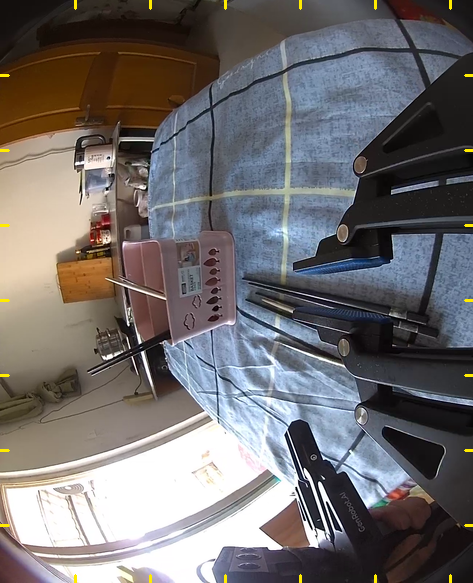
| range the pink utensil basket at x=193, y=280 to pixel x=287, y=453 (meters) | 0.343 |
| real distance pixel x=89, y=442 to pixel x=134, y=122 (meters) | 2.059 |
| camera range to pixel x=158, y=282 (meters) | 0.303 |
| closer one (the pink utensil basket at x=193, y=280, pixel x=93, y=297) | pink utensil basket at x=193, y=280 |
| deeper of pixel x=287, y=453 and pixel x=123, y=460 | pixel x=123, y=460 |
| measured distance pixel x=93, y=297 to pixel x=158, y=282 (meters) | 1.471 |
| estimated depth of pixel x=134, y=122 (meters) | 0.942 |
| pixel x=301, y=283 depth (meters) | 0.240 |
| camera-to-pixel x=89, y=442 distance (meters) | 0.973 |
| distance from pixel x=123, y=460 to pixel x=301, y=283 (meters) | 1.589 |
